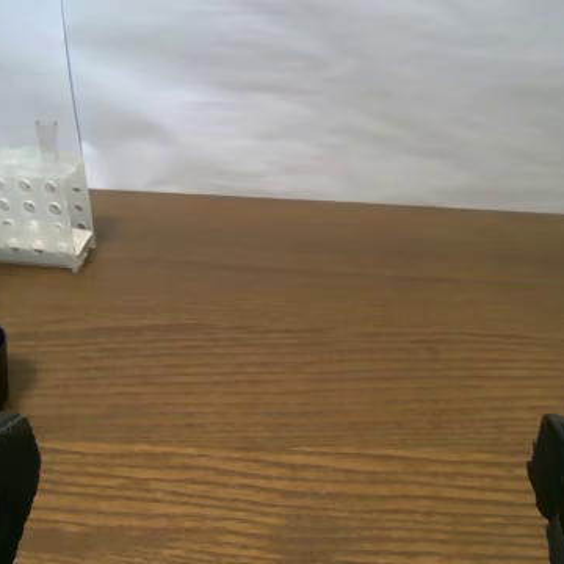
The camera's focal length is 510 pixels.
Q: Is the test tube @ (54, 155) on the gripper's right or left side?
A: Left.
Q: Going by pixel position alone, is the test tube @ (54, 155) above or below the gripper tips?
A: Above.
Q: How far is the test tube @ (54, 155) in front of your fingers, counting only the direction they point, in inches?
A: 14.3 inches.
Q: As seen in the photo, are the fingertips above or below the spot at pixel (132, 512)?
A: Above.
